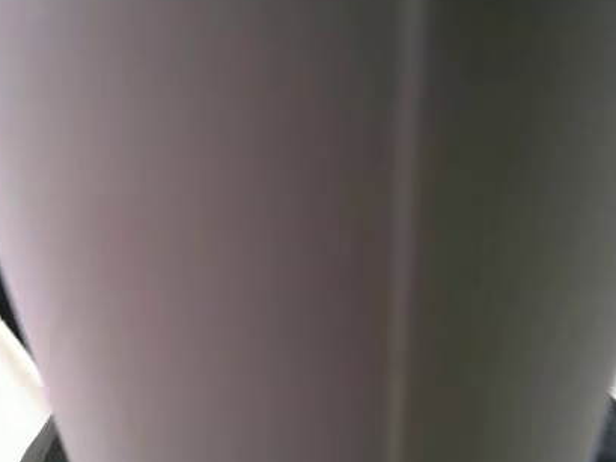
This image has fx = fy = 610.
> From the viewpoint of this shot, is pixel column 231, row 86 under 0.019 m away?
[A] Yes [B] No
[B]
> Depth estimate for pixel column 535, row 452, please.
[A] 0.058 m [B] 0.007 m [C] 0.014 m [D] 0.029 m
[A]
